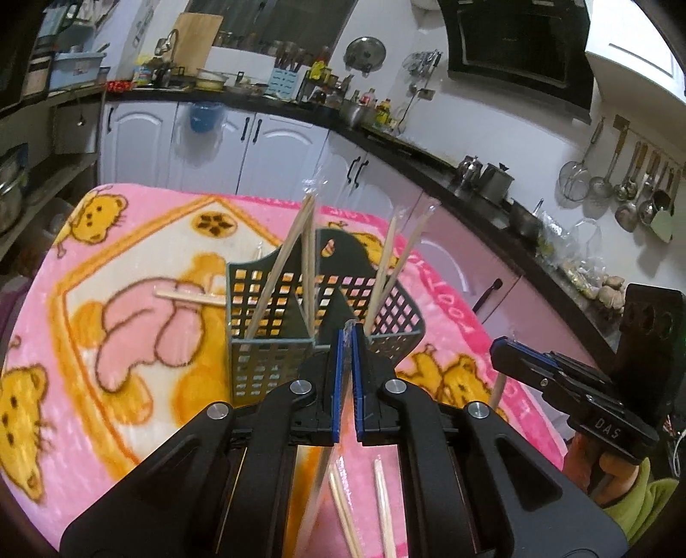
Is the point at [470, 183] further back in the scene than the point at [506, 269]?
1) No
2) Yes
-> 2
Tell me whether the point at [489, 171] is closer to the camera than the point at [315, 368].
1) No
2) Yes
-> 1
Can you tell me which is farther away, the point at [474, 132] or the point at [533, 427]?
1) the point at [474, 132]
2) the point at [533, 427]
-> 1
What's the spatial distance between the point at [315, 368] and the point at [506, 269]?
1) 31.2 centimeters
2) 17.4 centimeters
3) 99.8 centimeters
4) 55.8 centimeters
-> 4
